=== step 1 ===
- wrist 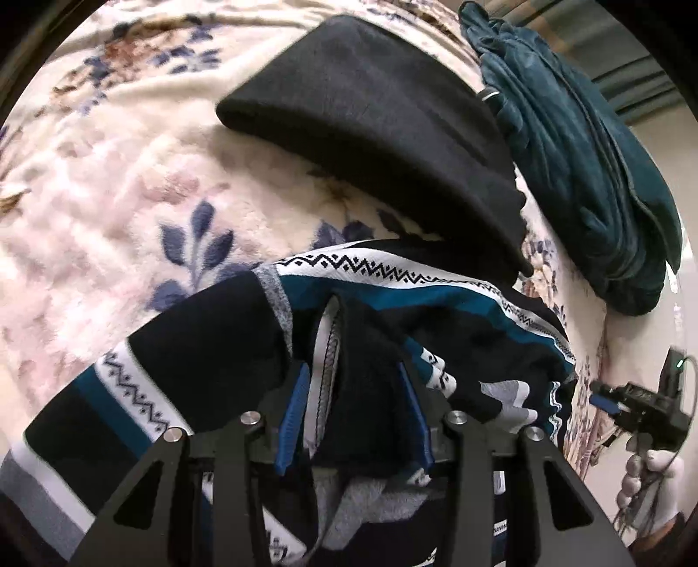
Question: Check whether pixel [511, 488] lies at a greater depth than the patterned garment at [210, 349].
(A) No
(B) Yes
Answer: A

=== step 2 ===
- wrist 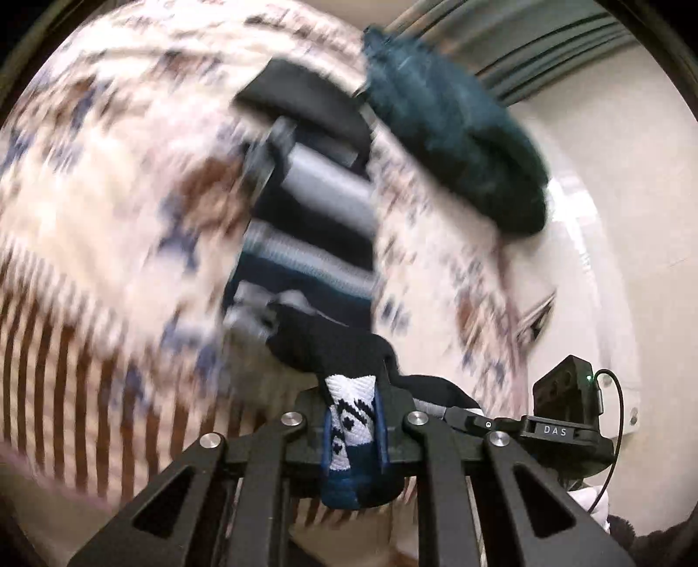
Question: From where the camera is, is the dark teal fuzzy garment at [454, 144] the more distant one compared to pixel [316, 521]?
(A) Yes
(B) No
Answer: A

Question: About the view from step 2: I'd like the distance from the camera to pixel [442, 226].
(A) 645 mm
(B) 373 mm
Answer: A

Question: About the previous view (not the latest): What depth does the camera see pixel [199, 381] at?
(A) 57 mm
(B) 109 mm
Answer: B

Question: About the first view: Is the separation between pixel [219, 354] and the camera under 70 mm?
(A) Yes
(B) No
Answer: B

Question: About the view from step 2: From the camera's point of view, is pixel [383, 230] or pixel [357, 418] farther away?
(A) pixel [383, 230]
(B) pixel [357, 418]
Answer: A

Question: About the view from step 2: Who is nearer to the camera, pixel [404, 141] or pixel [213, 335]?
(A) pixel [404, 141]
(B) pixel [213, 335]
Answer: B

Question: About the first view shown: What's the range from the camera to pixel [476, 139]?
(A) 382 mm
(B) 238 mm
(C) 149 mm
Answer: B

